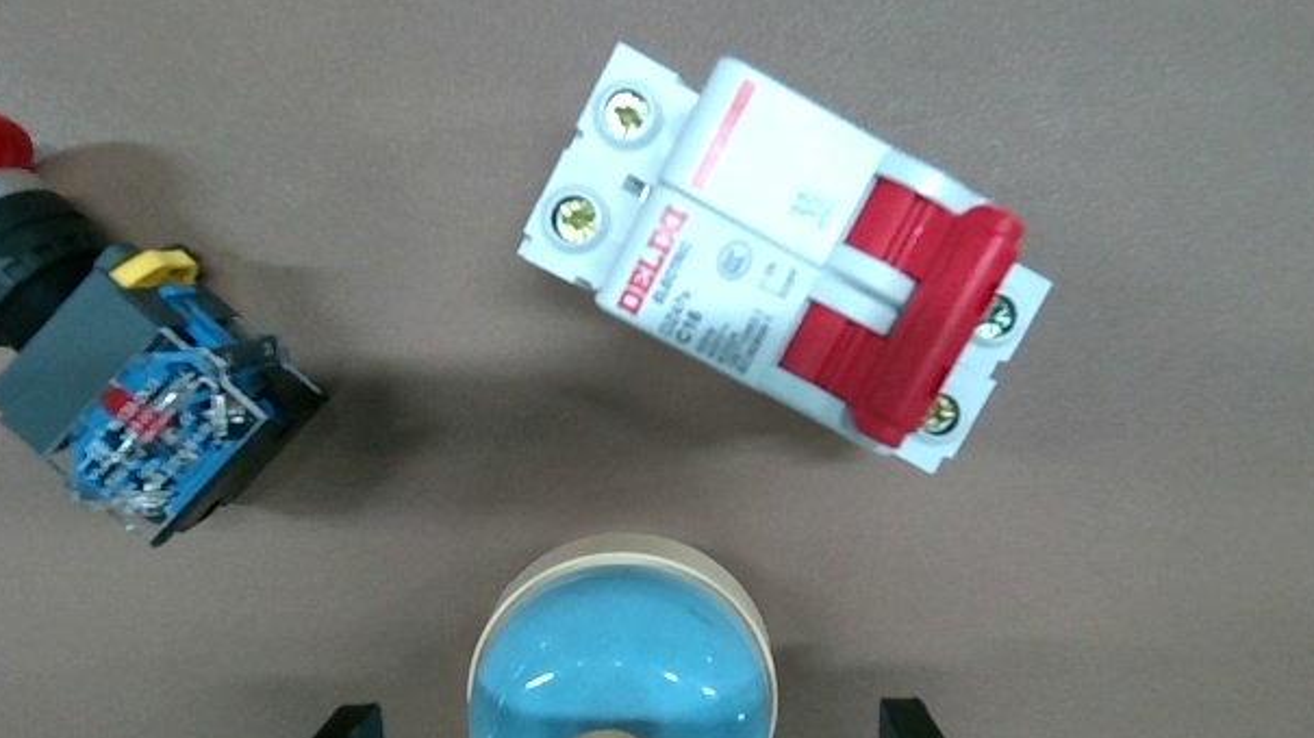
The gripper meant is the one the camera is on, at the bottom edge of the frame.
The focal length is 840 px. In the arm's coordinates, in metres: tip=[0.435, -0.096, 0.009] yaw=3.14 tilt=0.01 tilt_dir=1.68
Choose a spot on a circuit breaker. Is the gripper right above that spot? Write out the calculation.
Circuit breaker: at (737, 222)
Going straight down, the gripper lands at: (631, 717)
Offset right in the picture ≈ 0.018 m
Offset up in the picture ≈ 0.091 m
Picture right, in the arm's axes = (cos(yaw), sin(yaw)) = (cos(3.14), sin(3.14)) = (-1.000, 0.002)
Picture up, in the arm's axes = (-sin(yaw), cos(yaw)) = (-0.002, -1.000)
Move = offset right × picture right + offset up × picture up = 0.018 × (-1.000, 0.002) + 0.091 × (-0.002, -1.000) = (-0.018, -0.091) m
Target = tip + move = (0.435, -0.096) + (-0.018, -0.091) = (0.417, -0.187) m
Length of the move = √((-0.018)² + (-0.091)²) = 0.093 m
Lined up (within 0.02 m)? 0.093 ≥ 0.02, so no
